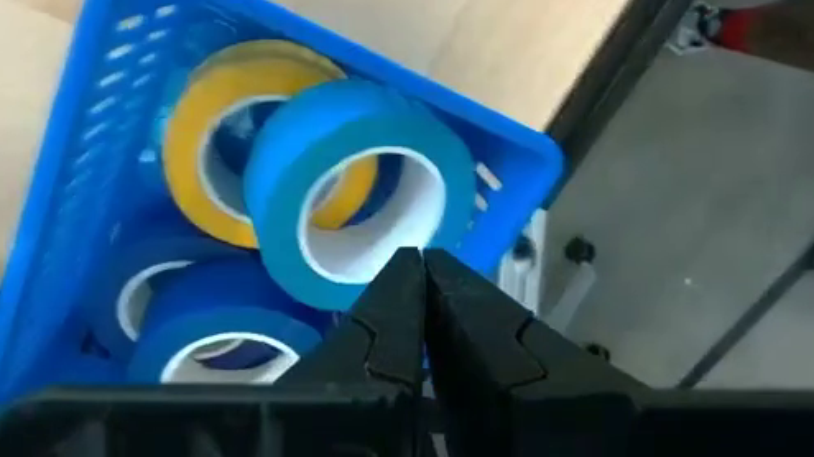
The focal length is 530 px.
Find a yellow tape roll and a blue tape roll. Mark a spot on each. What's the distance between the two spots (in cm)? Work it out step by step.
Yellow tape roll: pixel (257, 71), depth ~ 14.4 cm
Blue tape roll: pixel (349, 120), depth ~ 12.7 cm
Offset in the image plane ~ 3.0 cm
Depth offset = 14.4 - 12.7 = 1.7 cm
Straight-line distance = sqrt(offset in the image plane**2 + depth offset**2) = sqrt(3.0**2 + 1.7**2) = 3.4 cm
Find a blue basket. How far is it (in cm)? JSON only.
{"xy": [165, 12], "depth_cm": 13.1}
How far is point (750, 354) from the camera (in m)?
1.55
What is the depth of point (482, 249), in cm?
15.2
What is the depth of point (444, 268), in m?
0.09
